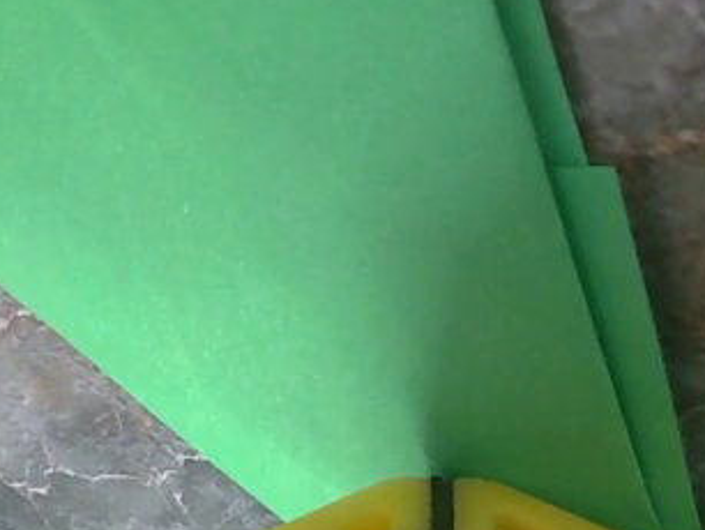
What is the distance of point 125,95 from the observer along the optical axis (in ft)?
0.307

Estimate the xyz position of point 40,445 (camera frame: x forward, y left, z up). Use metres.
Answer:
(0.143, 0.046, -0.027)

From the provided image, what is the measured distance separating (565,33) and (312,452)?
2.32 inches

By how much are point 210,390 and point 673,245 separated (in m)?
0.061

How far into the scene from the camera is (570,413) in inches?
3.11

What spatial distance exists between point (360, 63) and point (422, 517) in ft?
0.132

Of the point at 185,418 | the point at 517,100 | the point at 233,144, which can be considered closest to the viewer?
the point at 517,100

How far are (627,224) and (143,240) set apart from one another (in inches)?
2.24

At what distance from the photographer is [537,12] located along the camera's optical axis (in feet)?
0.208

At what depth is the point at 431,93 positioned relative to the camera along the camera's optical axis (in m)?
0.072

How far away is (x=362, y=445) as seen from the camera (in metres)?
0.099

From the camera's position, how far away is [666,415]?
0.243ft

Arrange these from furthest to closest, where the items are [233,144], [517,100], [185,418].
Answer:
[185,418] → [233,144] → [517,100]

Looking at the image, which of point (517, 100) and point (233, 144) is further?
point (233, 144)

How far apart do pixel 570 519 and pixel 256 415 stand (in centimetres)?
4.1

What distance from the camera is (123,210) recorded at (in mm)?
103

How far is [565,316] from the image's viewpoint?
74 mm

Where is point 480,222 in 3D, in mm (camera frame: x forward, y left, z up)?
(75, -11, 4)

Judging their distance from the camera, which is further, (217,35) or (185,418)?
(185,418)

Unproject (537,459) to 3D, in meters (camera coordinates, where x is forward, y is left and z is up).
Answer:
(0.084, -0.017, -0.018)

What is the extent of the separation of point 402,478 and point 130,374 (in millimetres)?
41

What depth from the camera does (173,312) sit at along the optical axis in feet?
0.349
